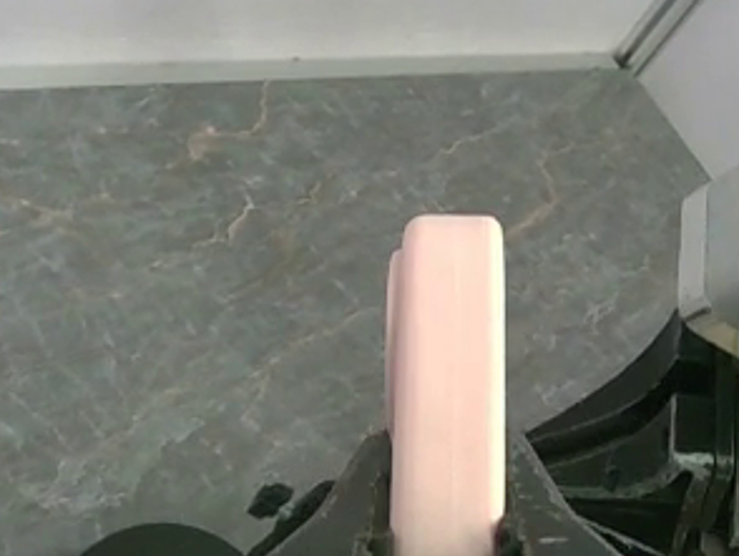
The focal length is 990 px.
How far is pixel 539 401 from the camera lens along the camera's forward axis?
651 mm

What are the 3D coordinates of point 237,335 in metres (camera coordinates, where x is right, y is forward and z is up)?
(-0.076, 0.585, -0.034)

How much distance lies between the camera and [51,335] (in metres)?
0.537

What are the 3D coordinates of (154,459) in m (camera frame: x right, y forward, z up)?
(-0.110, 0.517, -0.094)

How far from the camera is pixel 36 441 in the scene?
1.634 ft

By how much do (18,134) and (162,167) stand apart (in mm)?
85

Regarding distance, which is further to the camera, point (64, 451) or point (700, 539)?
point (64, 451)

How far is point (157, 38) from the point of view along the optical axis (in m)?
0.693

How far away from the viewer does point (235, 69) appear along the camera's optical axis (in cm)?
72.4

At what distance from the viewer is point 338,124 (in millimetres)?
735

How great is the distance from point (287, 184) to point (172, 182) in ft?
0.262

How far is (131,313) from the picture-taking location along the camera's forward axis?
0.565 metres

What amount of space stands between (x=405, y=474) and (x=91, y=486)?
42.7 cm

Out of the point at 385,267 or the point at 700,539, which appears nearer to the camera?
the point at 700,539

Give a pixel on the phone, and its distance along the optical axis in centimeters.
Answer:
(446, 350), 10.5 centimeters

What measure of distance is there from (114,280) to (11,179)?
0.278ft

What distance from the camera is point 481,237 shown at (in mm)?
111

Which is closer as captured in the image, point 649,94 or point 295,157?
point 295,157
